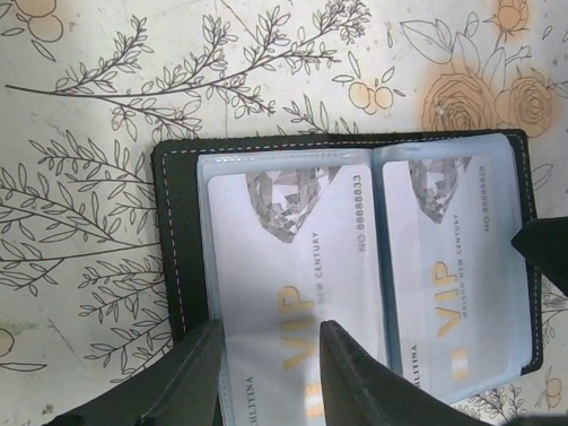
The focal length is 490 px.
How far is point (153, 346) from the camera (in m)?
0.147
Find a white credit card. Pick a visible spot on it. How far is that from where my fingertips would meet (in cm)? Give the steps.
Where the fingertips would meet: at (270, 330), depth: about 14.9 cm
White credit card: at (294, 242), depth: about 15.3 cm
Forward = object depth - fingertip depth = 15.3 - 14.9 = 0.4 cm
Right of the fingertips: about 0.7 cm
Down from the fingertips: about -2.7 cm
Straight-line distance = sqrt(forward^2 + right^2 + down^2) = sqrt(0.4^2 + 0.7^2 + (-2.7)^2) = 2.8 cm
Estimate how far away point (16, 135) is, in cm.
13.0
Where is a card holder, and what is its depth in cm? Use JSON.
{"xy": [177, 154], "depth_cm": 14.4}
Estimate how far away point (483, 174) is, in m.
0.181
